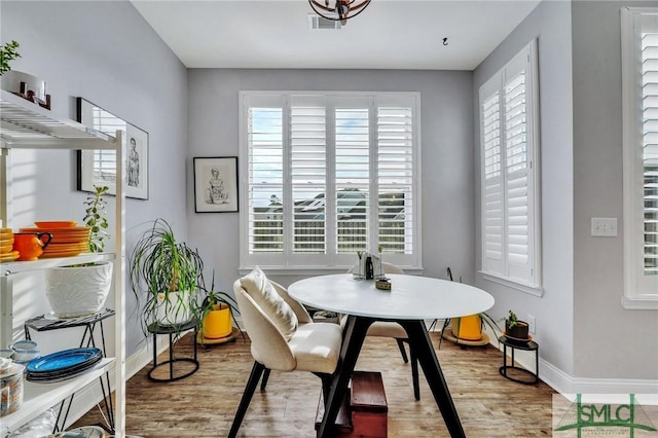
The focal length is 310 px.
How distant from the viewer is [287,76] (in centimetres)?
332

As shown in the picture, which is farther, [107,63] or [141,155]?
[141,155]

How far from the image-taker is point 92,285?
1.31 meters

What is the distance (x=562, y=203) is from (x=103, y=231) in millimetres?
3145

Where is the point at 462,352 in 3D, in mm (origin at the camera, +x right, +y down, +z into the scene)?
(1207, 1207, 2768)

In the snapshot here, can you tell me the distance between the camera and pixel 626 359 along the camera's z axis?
2037mm

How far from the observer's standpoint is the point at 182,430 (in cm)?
174

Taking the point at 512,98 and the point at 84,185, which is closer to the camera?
the point at 84,185

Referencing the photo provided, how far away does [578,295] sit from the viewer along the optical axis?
6.70 ft

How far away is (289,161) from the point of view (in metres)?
3.31

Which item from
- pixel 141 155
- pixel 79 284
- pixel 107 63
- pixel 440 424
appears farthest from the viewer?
pixel 141 155

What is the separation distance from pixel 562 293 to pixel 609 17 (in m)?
1.88

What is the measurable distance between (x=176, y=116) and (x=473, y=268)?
11.5 feet

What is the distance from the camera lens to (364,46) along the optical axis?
2906 mm

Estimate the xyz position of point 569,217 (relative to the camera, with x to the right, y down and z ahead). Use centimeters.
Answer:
(163, -1, 208)

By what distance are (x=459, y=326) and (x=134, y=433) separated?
2.65 meters

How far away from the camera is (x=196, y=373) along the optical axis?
2373 mm

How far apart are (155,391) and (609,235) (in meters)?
3.26

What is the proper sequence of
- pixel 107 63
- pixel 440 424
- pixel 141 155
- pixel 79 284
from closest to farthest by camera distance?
pixel 79 284 → pixel 440 424 → pixel 107 63 → pixel 141 155

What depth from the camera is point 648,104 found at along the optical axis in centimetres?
202

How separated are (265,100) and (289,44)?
65cm

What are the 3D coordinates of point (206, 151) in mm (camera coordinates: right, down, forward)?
(-1339, -734, 3326)

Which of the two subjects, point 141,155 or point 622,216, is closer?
point 622,216
